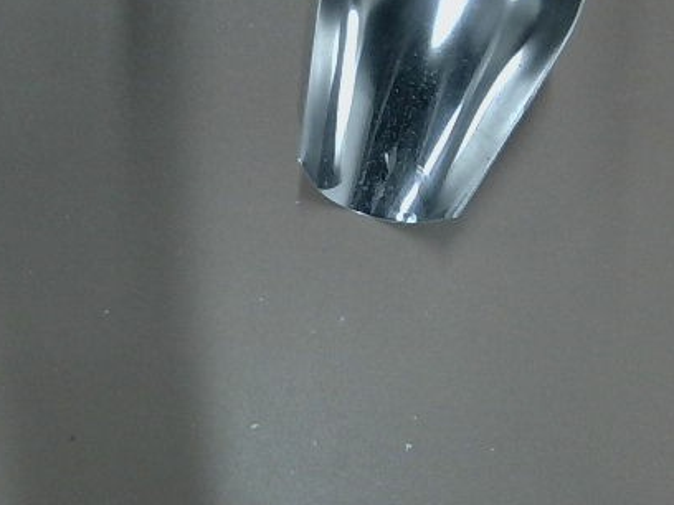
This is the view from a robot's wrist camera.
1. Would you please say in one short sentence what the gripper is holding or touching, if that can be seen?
No gripper fingers are in view, so I can't tell for certain whether it is holding or touching anything.
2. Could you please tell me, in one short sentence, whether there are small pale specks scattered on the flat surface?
Yes, there are small pale specks scattered on the surface.
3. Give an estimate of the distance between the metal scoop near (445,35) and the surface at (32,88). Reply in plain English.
The metal scoop near (445,35) and the surface at (32,88) sit about 171 millimeters from each other.
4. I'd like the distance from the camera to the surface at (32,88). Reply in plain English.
The distance between the lens and the surface at (32,88) is 310 millimeters.
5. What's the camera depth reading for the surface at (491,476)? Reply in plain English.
The range from the camera to the surface at (491,476) is 342 millimeters.
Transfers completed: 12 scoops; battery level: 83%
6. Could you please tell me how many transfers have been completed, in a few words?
12 scoops
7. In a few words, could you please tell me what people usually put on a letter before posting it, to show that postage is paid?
A postage stamp
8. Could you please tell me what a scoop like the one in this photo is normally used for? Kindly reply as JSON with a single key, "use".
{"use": "scooping up and transferring loose material such as grains, powder or ice"}
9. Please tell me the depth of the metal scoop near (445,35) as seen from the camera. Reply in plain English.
The z-distance from the camera to the metal scoop near (445,35) is 294 millimeters.
